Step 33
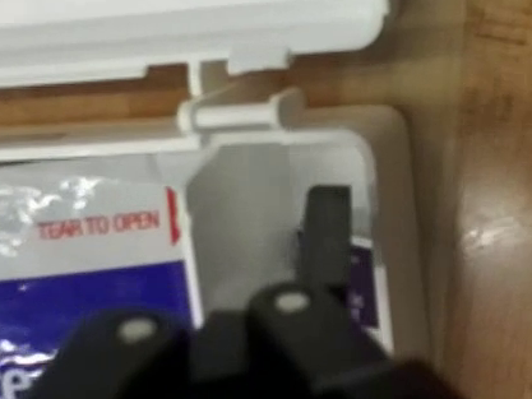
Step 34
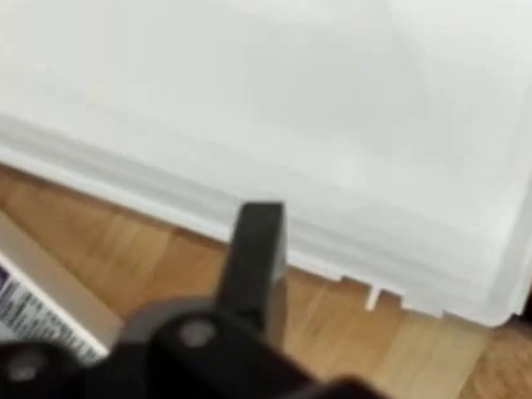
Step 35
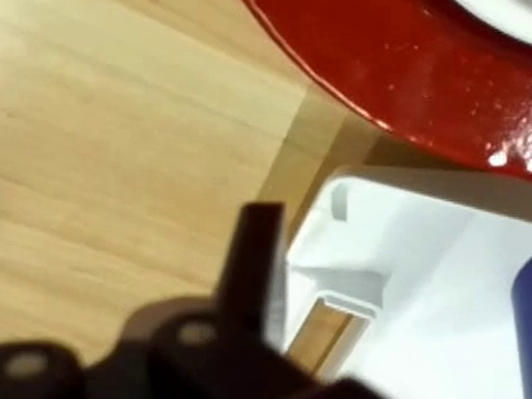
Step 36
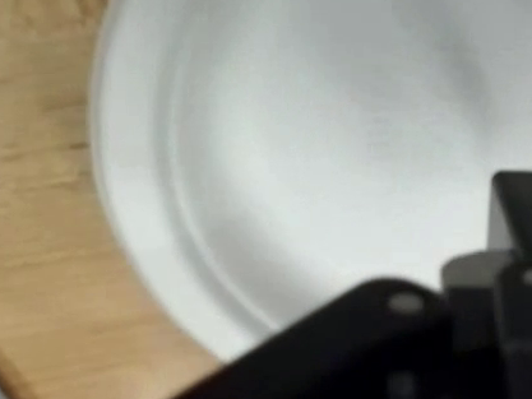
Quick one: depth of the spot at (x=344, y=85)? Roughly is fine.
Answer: 177 mm
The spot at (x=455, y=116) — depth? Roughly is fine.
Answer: 180 mm
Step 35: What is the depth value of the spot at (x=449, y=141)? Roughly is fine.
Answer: 283 mm
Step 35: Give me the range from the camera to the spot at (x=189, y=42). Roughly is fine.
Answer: 288 mm
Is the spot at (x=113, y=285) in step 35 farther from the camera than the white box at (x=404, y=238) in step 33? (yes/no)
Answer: yes
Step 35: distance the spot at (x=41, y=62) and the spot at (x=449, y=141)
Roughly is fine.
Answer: 127 mm
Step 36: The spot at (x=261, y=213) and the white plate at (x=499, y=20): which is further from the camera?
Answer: the spot at (x=261, y=213)
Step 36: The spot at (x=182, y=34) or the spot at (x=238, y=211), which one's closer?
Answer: the spot at (x=182, y=34)
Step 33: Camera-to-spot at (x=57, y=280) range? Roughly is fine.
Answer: 212 mm
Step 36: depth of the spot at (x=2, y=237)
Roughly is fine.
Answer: 208 mm
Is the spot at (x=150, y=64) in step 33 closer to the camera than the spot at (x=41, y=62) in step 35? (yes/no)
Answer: yes
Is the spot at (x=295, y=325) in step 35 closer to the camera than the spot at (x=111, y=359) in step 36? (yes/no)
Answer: no
